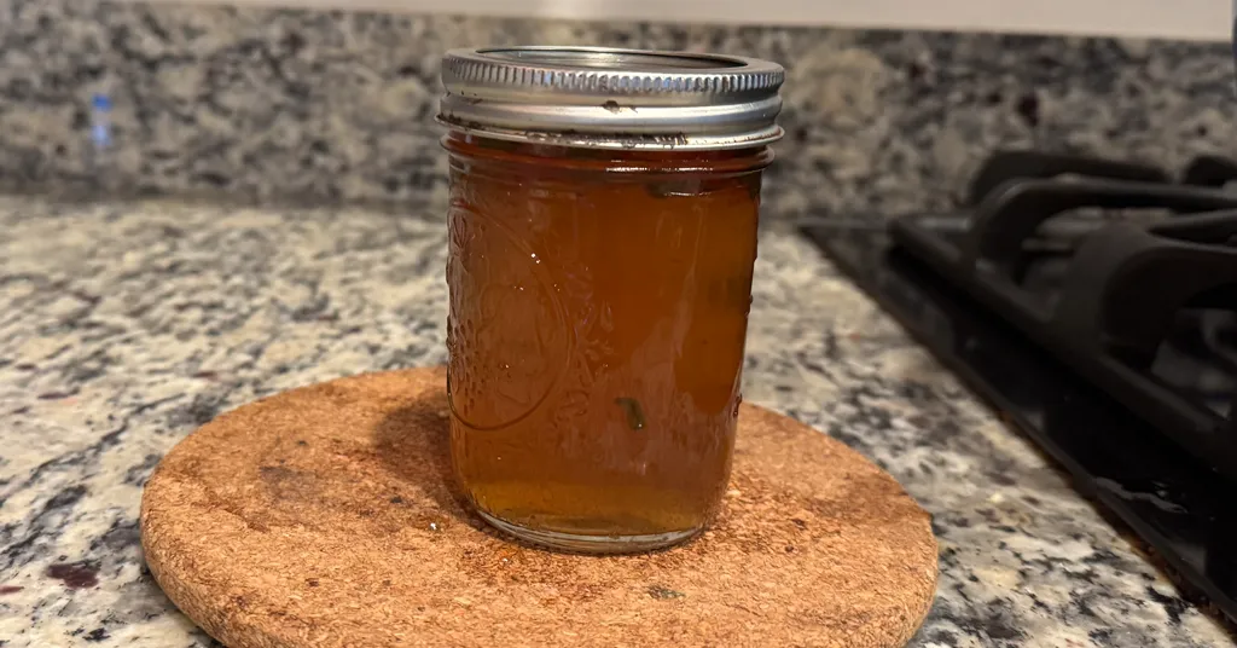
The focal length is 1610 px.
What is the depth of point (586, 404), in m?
0.35
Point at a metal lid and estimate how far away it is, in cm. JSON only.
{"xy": [611, 97], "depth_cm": 32.6}
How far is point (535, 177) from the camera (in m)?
0.34
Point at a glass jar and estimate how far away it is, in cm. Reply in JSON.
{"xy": [599, 287], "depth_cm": 34.2}
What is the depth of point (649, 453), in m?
0.35
